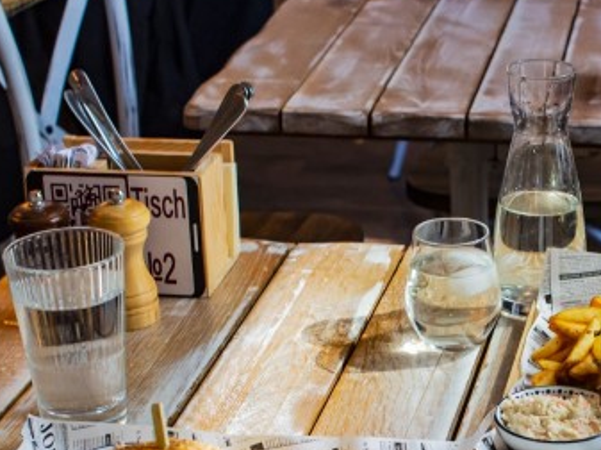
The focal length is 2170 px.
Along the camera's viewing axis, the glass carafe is two hundred four centimetres out.
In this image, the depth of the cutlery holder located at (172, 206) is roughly two hundred three centimetres.
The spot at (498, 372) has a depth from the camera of one hundred ninety-three centimetres.
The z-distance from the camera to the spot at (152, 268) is two hundred five centimetres.
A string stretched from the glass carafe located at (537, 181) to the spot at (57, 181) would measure forty-five centimetres.
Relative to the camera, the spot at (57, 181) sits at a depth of two hundred four centimetres.
